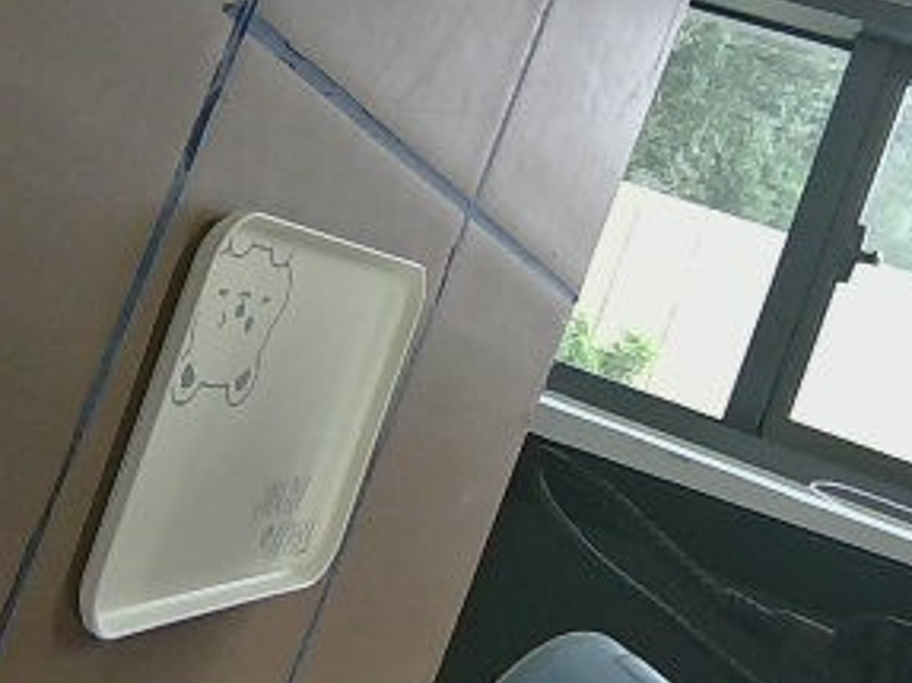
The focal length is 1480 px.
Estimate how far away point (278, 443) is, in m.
0.87
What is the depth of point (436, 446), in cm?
116.4
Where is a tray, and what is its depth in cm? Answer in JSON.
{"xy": [281, 354], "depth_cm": 82.6}
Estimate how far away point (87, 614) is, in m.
0.71
